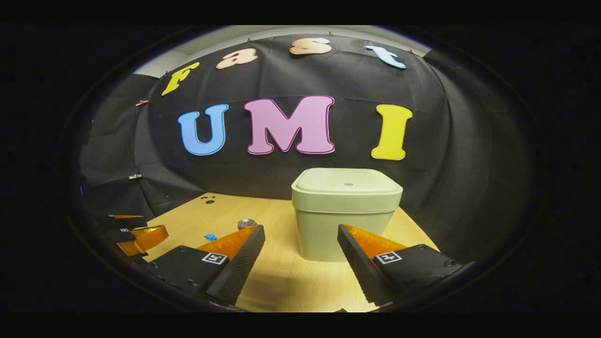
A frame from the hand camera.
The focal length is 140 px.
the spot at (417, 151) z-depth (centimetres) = 48.3
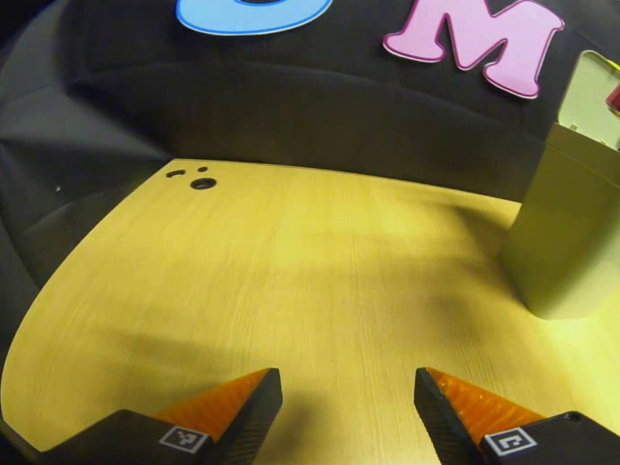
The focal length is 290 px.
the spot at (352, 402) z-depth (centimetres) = 22.2
